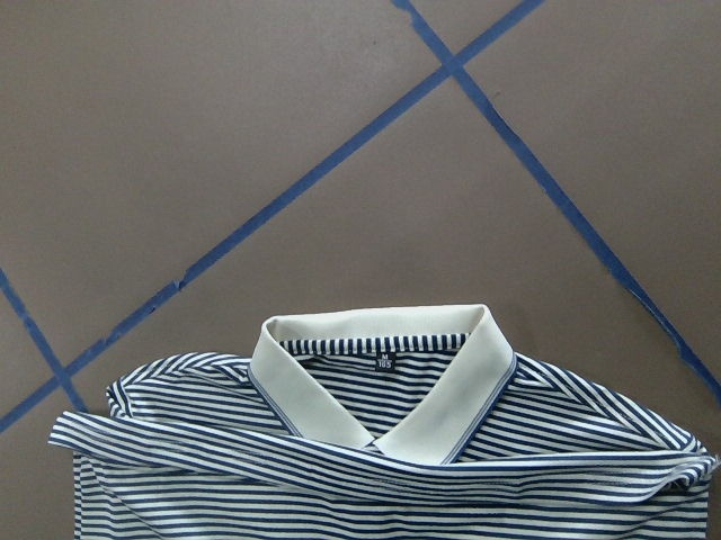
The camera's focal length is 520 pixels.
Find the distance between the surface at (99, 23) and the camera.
43.6 cm.
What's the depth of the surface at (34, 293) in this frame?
43.1 cm.
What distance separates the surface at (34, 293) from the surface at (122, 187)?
11.6 cm.
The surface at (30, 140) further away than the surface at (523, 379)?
Yep.
